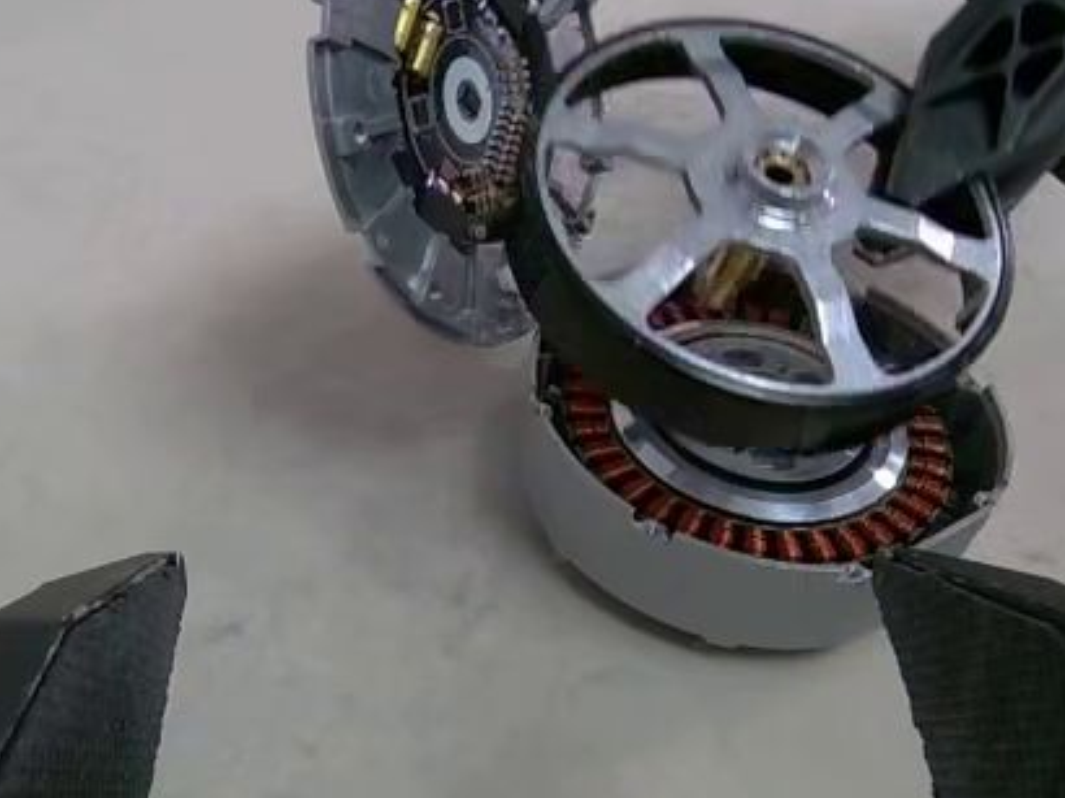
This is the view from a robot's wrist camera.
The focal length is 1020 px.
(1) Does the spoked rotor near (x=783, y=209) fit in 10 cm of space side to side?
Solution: Yep.
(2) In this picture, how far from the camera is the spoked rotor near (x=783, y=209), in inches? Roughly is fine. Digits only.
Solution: 6
